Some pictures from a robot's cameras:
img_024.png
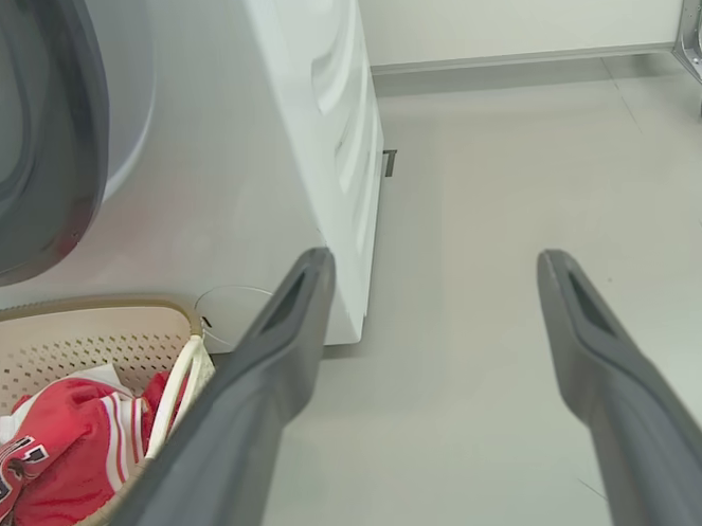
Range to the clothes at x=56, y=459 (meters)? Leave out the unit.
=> 0.401
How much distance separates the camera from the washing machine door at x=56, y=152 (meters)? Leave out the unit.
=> 0.343
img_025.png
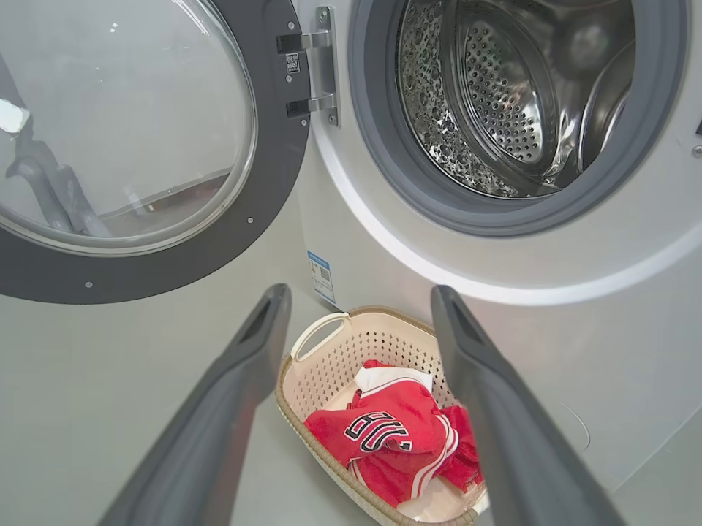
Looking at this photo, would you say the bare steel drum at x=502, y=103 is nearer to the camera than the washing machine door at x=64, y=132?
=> No
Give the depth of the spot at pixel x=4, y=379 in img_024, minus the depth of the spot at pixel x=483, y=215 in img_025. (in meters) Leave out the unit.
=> 0.173
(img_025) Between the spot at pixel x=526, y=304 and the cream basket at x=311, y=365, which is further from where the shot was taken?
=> cream basket at x=311, y=365
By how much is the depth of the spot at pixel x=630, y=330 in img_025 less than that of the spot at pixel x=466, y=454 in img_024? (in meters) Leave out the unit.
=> 0.167
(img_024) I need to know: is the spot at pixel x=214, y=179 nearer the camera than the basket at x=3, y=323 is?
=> Yes
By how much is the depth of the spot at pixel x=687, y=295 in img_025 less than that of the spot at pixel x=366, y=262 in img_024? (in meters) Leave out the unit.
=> 0.357
